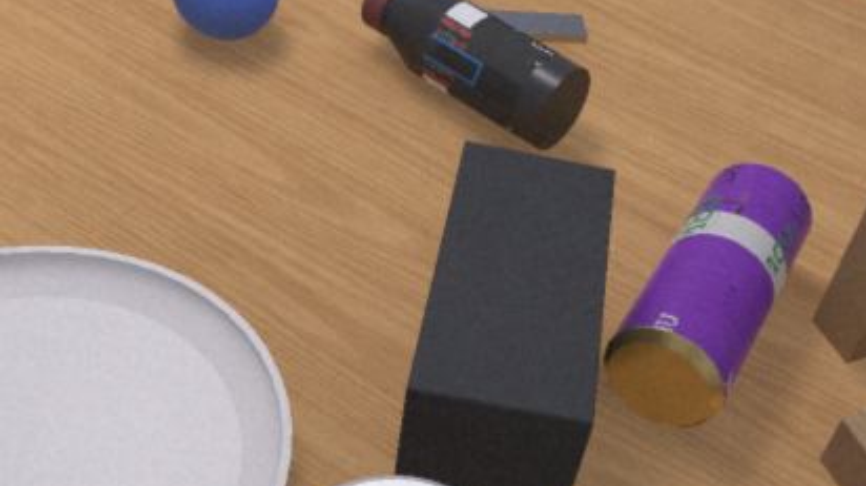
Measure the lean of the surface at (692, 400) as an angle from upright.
0 degrees

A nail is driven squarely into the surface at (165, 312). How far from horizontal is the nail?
68 degrees

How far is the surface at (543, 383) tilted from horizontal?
0 degrees

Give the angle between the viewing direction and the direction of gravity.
46 degrees

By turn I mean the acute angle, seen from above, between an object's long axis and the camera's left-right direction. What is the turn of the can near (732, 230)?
60 degrees

